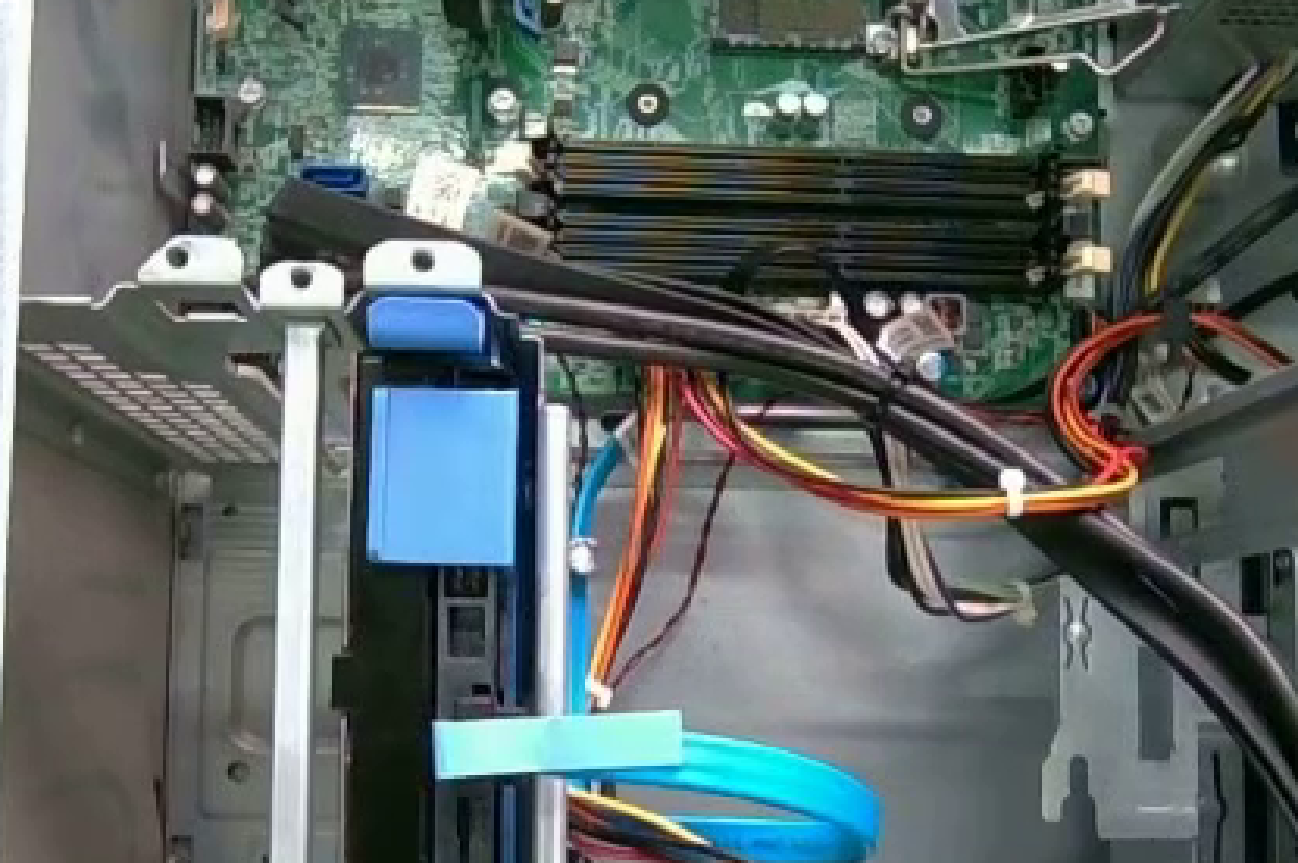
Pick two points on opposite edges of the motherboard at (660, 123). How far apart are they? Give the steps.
Actual span ~ 24.1 cm
Edges: (198, 123), (1099, 123)
Apparent span = 1099 - 198 = 901 px
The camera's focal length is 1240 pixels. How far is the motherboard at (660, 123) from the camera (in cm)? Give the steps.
Depth = focal length * actual span / apparent span = 1240 * 24.1 / 901 = 33.2 cm
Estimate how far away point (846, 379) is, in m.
0.27
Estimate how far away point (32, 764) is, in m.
0.23
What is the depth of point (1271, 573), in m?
0.27
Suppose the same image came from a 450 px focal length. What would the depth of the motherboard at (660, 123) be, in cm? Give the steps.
Depth = focal length * actual span / apparent span = 450 * 24.1 / 901 = 12.0 cm
